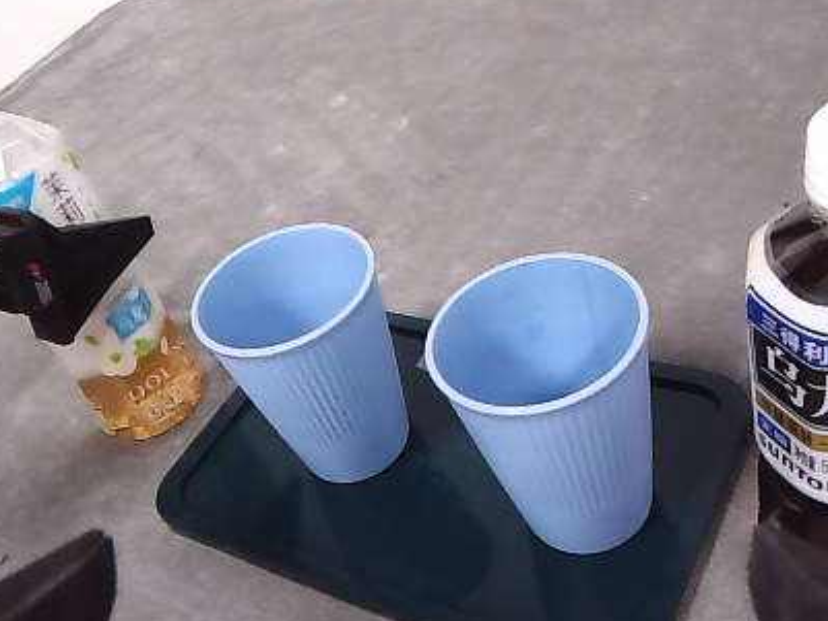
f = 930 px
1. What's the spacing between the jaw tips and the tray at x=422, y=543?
11.3 in
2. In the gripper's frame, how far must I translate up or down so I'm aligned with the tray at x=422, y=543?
6.3 in down
